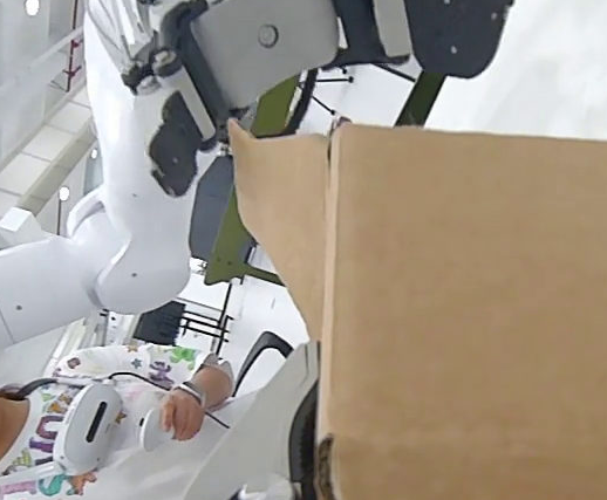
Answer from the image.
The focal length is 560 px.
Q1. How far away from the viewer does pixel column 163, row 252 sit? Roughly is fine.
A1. around 54 cm

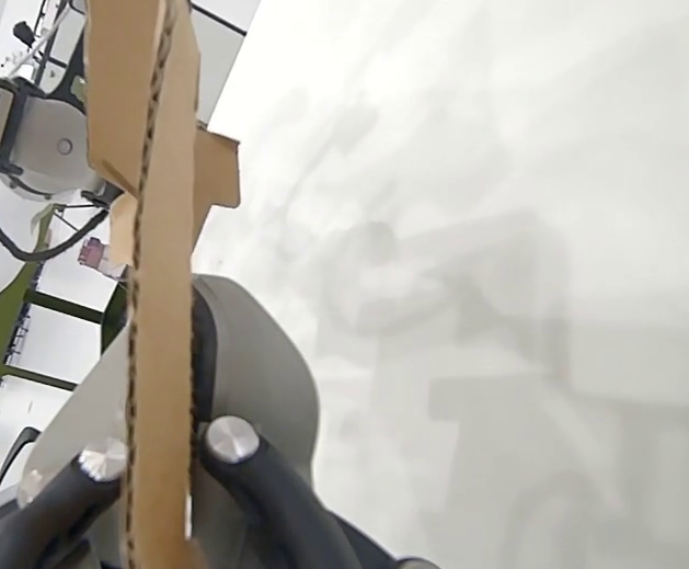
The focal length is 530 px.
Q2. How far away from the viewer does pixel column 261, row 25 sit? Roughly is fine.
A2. around 56 cm

